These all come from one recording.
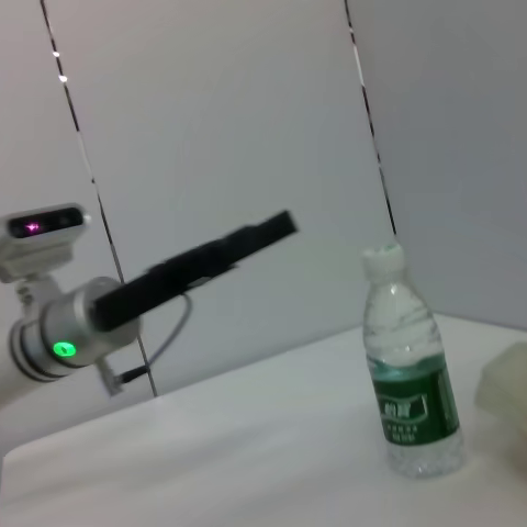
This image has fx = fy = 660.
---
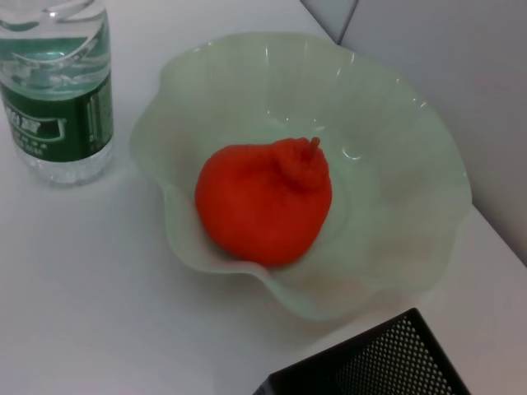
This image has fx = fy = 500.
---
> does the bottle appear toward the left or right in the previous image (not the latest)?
Right.
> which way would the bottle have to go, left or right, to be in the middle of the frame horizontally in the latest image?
Right.
